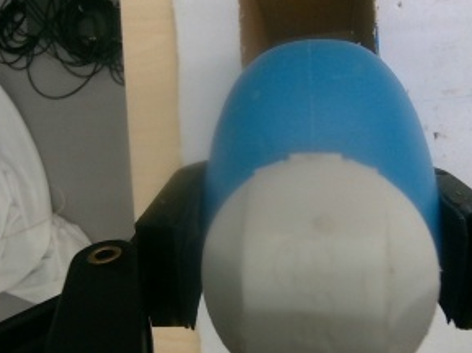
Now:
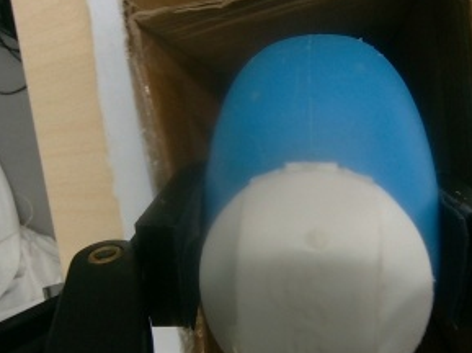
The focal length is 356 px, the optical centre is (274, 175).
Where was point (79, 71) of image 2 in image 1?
[164, 92]
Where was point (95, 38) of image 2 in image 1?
[179, 72]
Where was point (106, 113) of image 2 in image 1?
[181, 121]
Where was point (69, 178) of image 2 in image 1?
[148, 162]
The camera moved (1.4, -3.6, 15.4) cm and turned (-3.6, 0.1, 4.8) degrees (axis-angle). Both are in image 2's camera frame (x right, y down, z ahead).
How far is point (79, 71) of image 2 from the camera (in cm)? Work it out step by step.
Match in image 1: (164, 92)
Lens distortion: small
Corrected for the turn = (164, 92) rotated by (3.6, -0.1, -4.8) degrees = (154, 78)
Parallax in x = 154 - 79 = 75 px
Pixels from centre = 154 - 274 = -120 px
Depth = (focal length · move right - pixels from centre · move ahead) / parallax = (356 · 1.4 - (-120) · 15.4) / 75 = (498.4 - (-1848)) / 75 = 2346.4 / 75 = 31.3 cm
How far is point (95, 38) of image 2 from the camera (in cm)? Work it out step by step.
Match in image 1: (179, 72)
Lens distortion: small
Corrected for the turn = (179, 72) rotated by (3.6, -0.1, -4.8) degrees = (167, 56)
Parallax in x = 167 - 95 = 72 px
Pixels from centre = 167 - 274 = -107 px
Depth = (focal length · move right - pixels from centre · move ahead) / parallax = (356 · 1.4 - (-107) · 15.4) / 72 = (498.4 - (-1647.8)) / 72 = 2146.2 / 72 = 29.8 cm
